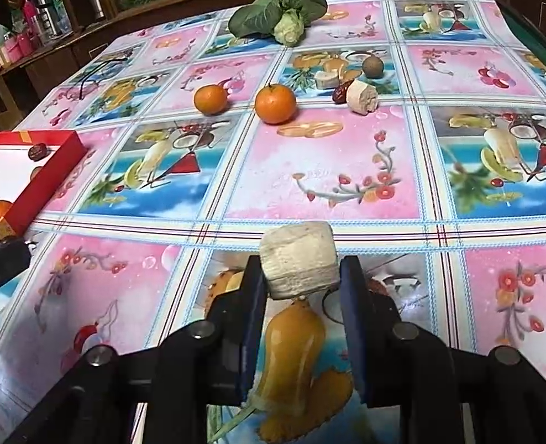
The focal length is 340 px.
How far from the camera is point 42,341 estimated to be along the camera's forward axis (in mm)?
178

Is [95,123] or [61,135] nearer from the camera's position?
[61,135]

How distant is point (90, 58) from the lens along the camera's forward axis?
51.52 inches

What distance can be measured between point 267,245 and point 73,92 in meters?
0.551

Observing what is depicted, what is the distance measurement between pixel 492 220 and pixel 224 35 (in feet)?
1.595

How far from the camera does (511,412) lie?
4.5 centimetres

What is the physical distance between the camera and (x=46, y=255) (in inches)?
9.18

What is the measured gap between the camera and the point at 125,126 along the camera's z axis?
342mm

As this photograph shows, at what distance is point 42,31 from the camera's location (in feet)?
4.343

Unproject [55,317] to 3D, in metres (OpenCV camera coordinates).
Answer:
(-0.148, 0.069, 0.190)

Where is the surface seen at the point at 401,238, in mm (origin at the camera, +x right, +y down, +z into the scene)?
(72, 10, 181)

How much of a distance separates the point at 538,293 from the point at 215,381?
162mm

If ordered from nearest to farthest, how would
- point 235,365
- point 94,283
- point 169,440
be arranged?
1. point 169,440
2. point 235,365
3. point 94,283

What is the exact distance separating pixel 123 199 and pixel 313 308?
0.588 ft

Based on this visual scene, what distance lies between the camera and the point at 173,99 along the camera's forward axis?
0.364 meters

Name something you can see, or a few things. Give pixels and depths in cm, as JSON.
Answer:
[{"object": "pale beige chunk", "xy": [299, 266], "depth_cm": 11.1}, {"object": "date", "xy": [341, 92], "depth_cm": 27.6}, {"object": "leafy green vegetable", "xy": [278, 12], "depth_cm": 38.3}, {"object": "brown fruit", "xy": [372, 67], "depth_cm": 29.6}]

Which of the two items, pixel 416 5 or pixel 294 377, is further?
pixel 416 5

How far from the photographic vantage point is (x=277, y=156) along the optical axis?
0.826 feet
